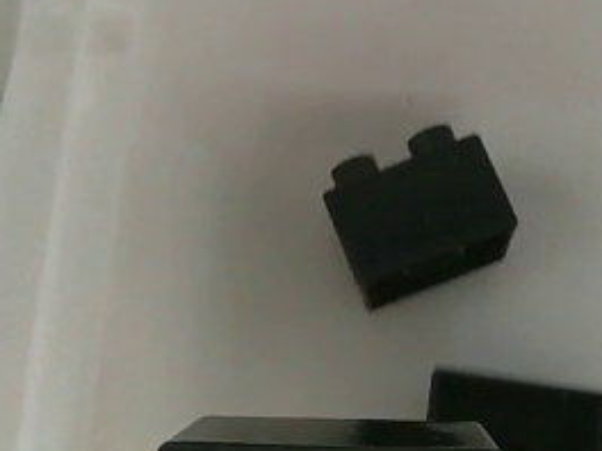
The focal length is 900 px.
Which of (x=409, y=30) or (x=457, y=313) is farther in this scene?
(x=457, y=313)

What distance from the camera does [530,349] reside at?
188 millimetres

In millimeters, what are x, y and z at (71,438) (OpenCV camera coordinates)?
(-30, 28, 117)

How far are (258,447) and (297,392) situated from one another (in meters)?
0.111

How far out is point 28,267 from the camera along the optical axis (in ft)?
0.405

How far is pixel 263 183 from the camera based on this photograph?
0.204 m

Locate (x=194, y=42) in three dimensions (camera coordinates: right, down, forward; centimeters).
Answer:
(-1.9, -3.4, 16.5)

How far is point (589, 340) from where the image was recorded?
18.7 centimetres

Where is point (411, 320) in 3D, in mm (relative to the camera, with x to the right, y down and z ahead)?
(24, 20, 193)

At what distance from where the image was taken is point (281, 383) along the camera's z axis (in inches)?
7.60

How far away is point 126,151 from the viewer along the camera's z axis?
0.127m

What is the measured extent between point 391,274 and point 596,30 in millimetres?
58

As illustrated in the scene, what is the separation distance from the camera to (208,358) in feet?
0.645

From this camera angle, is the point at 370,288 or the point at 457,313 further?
the point at 457,313

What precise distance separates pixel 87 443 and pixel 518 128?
0.118m

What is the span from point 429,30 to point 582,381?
0.079 metres

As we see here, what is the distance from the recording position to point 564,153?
0.194 m

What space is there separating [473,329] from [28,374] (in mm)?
102

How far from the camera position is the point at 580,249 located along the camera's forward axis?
0.191 m

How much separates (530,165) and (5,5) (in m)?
0.112
